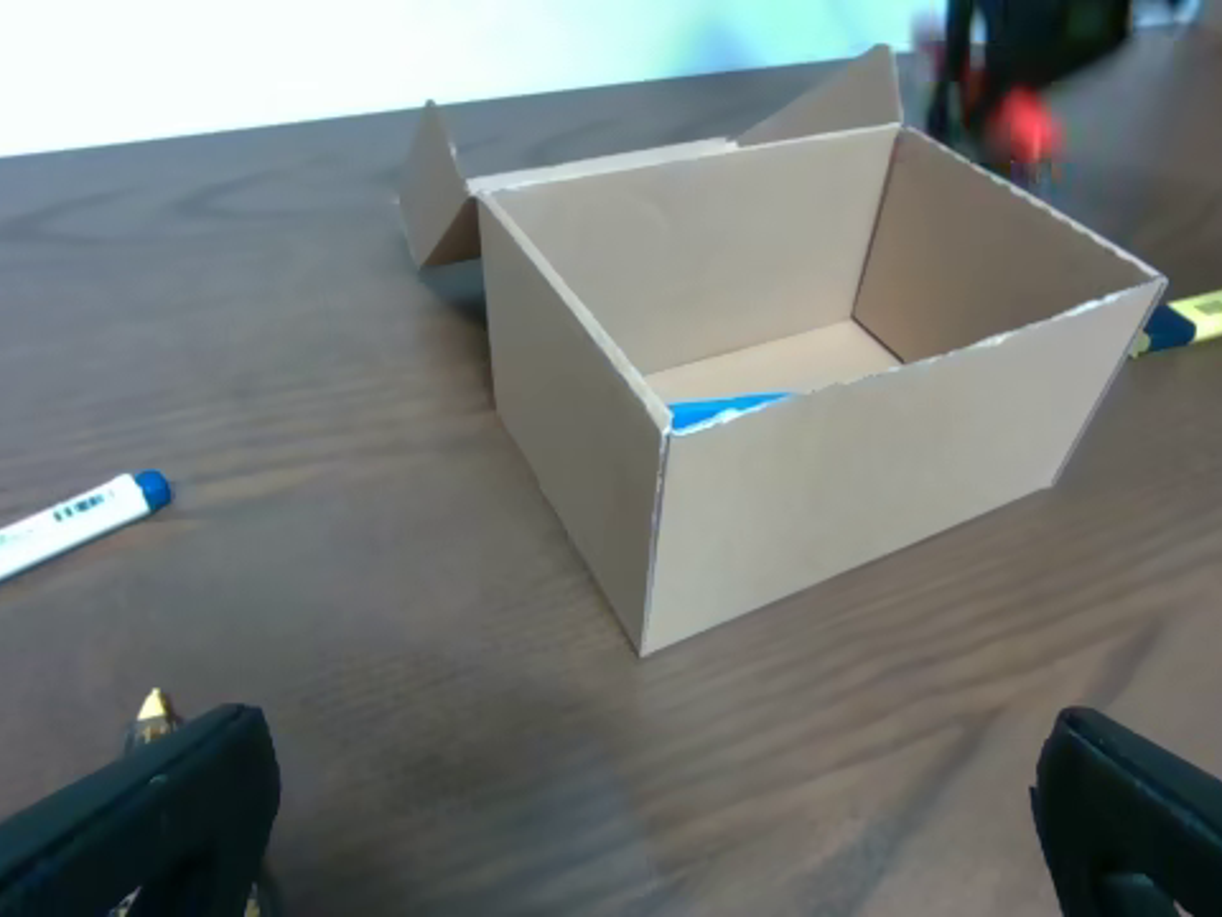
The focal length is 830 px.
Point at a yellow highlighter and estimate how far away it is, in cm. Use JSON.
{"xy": [1207, 317], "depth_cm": 41.4}
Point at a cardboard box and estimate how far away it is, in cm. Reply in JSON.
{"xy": [810, 266], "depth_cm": 38.4}
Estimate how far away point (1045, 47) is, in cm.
34.8
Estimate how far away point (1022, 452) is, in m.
0.307
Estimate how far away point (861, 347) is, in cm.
40.2
